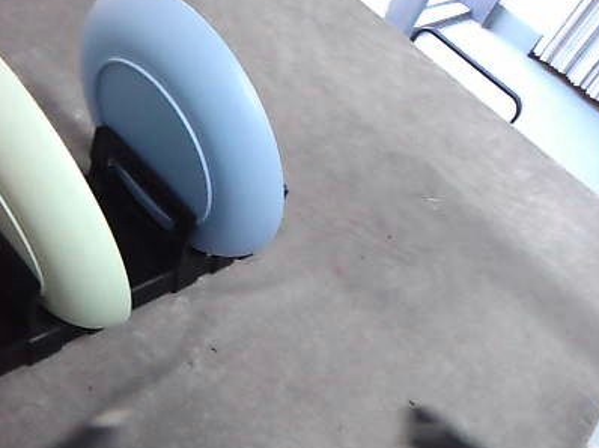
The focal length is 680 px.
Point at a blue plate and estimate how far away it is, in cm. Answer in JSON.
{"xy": [164, 81], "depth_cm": 39.7}
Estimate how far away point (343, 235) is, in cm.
64.9
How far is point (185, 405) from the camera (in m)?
0.461
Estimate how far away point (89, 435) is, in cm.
42.2
